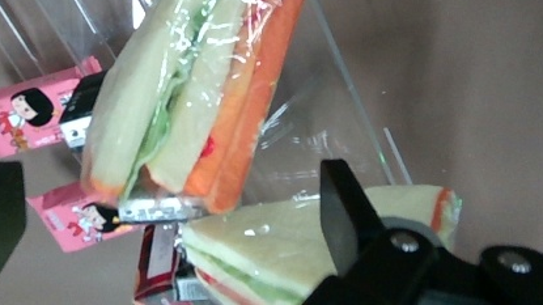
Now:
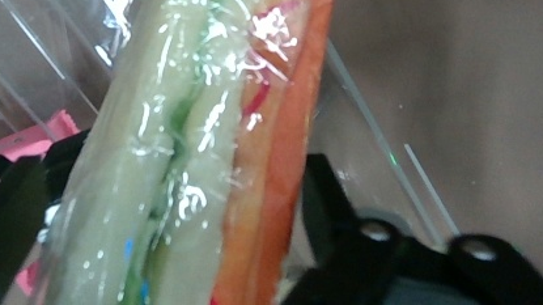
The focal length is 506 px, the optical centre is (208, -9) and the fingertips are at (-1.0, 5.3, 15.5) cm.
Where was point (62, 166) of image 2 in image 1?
[92, 90]
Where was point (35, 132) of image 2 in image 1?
[65, 73]
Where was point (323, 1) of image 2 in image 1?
out of view
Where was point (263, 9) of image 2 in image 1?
out of view
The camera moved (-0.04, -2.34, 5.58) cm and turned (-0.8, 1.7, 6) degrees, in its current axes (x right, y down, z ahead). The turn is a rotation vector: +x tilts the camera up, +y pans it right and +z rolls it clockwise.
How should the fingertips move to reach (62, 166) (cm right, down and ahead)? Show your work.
Same point in image 1: (92, 90)
Lens distortion: small
With the camera's turn undone = (92, 90) rotated by (0.8, -1.7, -6) degrees = (87, 96)
Shift in y = 96 - 166 = -70 px
Pixels from centre = 96 - (-9) = 105 px
Depth = (focal length * move down - pixels from centre * move ahead) / shift = (506 * (-2.34) - 105 * 5.58) / (-70) = (-1184.04 - 585.9) / (-70) = -1769.94 / (-70) = 25.3 cm
Right of the camera = (x - centre x) * depth / focal length = (62 - 208) * 25.3 / 506 = -7.3 cm
Down from the camera = (y - centre y) * depth / focal length = (166 - (-9)) * 25.3 / 506 = 8.8 cm
From the fingertips = (right, down, depth) - fingertips = (-7.3, 8.8, 25.3) - (-1.0, 5.3, 15.5) = (-6.3, 3.5, 9.8) cm
Would closing now pinch that exact spot? no
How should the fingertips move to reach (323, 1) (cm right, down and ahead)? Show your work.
Same point in image 1: out of view, so can't triangulate
Depth by eye ~ 14.5 cm
Right of the camera = (x - centre x) * depth / focal length = (323 - 208) * 14.5 / 506 = 3.3 cm
Down from the camera = (y - centre y) * depth / focal length = (1 - (-9)) * 14.5 / 506 = 0.3 cm
From the fingertips = (right, down, depth) - fingertips = (3.3, 0.3, 14.5) - (-1.0, 5.3, 15.5) = (4.3, -5.0, -1.0) cm
Would closing now pinch that exact spot? no
